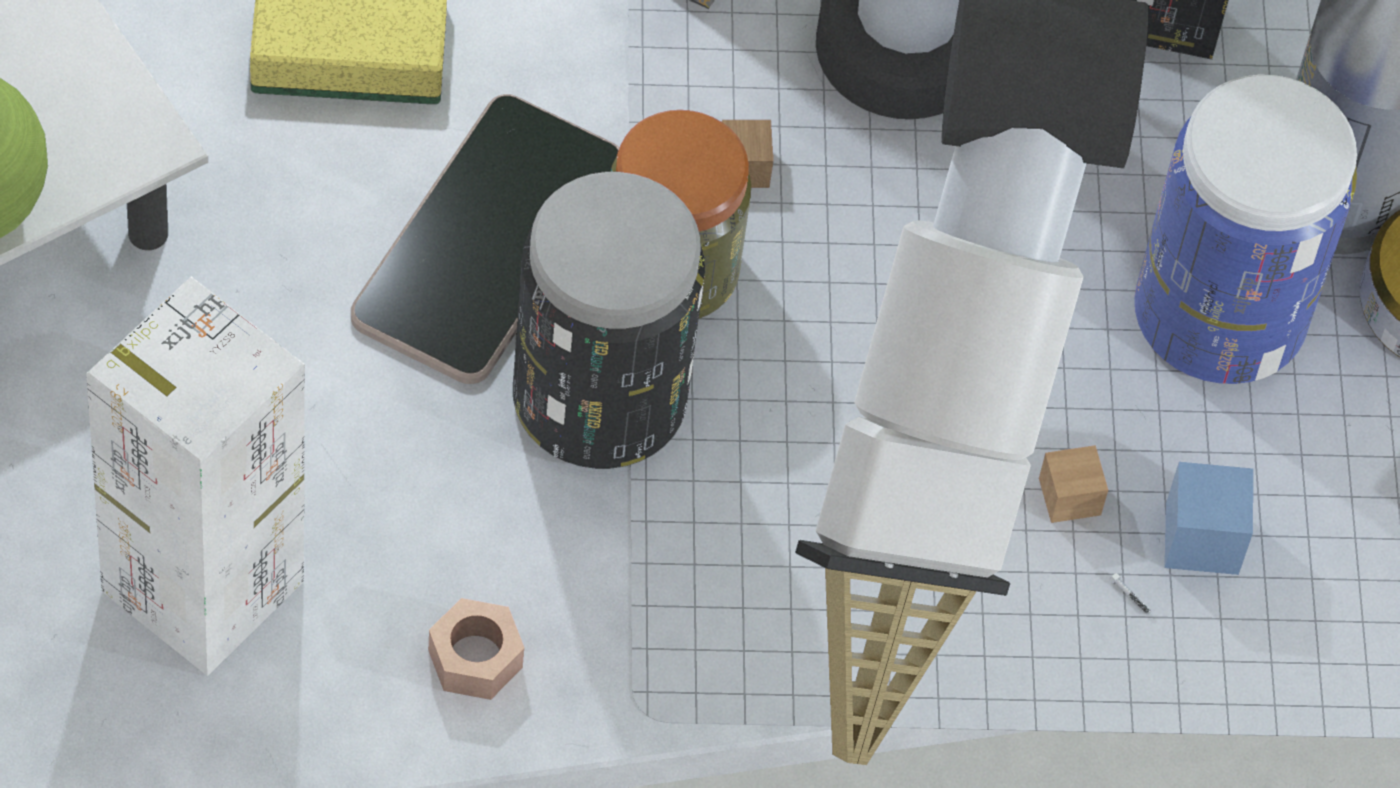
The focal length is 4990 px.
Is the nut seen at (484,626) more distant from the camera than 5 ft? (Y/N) Y
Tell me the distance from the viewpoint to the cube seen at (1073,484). 7.7 ft
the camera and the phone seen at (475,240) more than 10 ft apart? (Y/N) N
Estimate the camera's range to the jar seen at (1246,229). 7.5 ft
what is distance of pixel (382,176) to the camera 8.0 ft
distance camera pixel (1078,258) 8.0 ft
